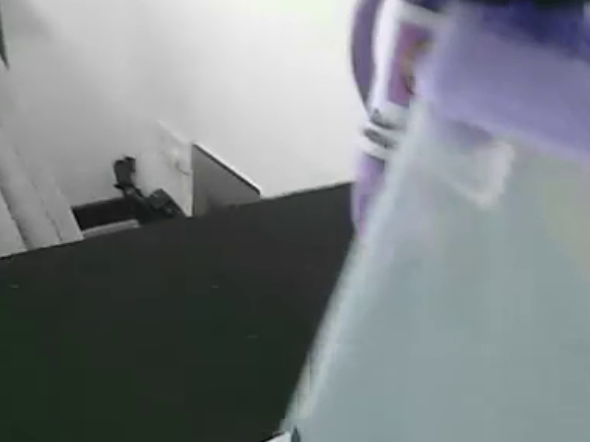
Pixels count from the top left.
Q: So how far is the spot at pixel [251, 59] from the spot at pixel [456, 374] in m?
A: 1.428 m.
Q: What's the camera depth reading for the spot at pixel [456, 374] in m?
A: 0.127 m.
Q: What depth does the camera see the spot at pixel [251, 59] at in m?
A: 1.503 m.
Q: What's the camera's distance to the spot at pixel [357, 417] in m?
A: 0.133 m.
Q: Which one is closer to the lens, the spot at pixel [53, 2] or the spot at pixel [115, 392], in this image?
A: The spot at pixel [115, 392].
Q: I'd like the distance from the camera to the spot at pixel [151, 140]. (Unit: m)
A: 1.987 m.
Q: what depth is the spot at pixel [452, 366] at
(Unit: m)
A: 0.127 m.
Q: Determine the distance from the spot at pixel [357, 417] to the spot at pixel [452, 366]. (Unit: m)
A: 0.021 m.
